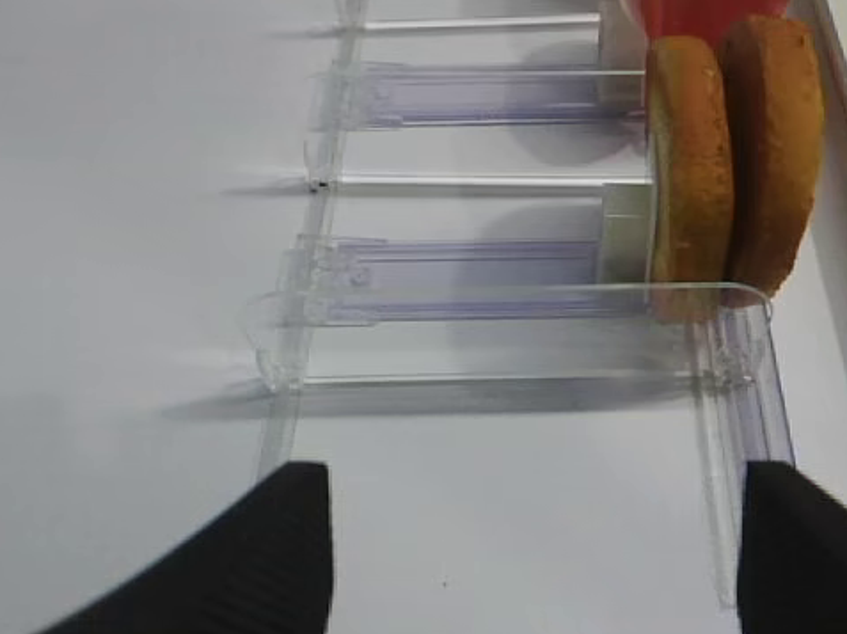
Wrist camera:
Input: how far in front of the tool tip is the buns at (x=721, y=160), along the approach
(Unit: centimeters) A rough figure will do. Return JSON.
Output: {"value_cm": 16}
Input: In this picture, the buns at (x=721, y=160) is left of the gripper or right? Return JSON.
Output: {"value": "right"}
